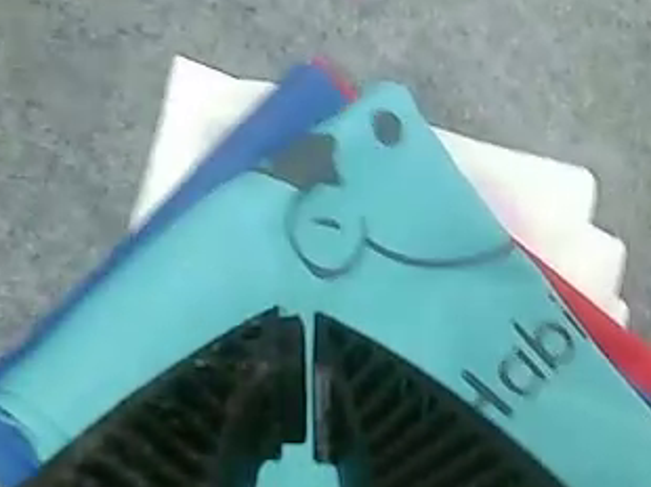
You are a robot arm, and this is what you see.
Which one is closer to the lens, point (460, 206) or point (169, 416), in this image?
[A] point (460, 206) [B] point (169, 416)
B
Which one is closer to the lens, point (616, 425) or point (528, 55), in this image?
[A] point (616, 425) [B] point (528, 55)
A
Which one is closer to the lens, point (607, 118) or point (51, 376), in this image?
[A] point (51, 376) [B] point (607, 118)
A
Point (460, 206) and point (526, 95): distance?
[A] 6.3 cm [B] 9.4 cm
B
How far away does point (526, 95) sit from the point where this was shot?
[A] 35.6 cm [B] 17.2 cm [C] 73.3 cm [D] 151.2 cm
A
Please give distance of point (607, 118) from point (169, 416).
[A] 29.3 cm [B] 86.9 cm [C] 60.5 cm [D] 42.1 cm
A
